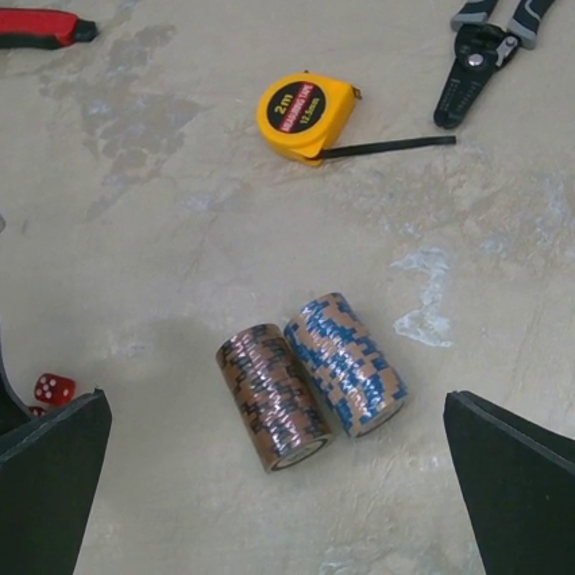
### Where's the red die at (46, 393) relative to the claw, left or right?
Left

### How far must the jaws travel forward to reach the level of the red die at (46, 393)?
13.1 cm

